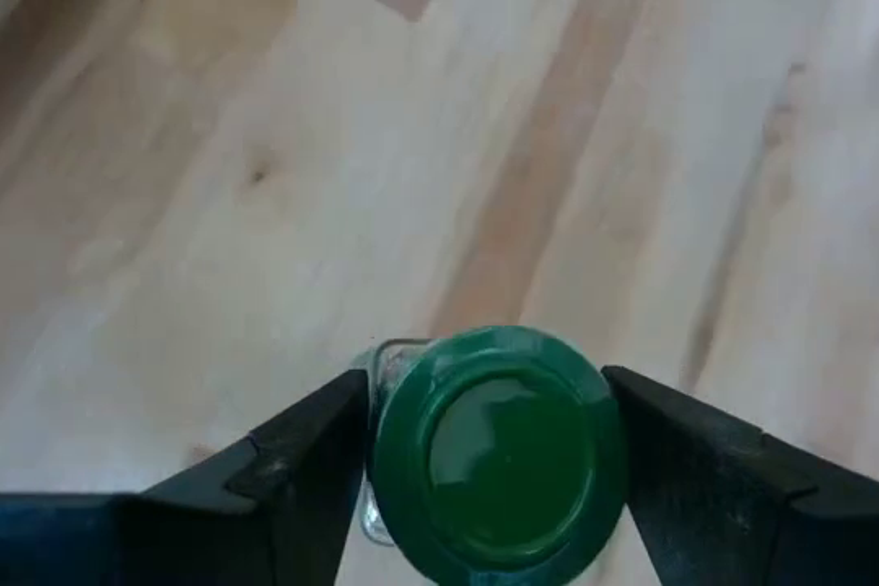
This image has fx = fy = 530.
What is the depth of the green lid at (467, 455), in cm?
8.7
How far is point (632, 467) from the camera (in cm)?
9.0
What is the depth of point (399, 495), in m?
0.08
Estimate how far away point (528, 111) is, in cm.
22.2
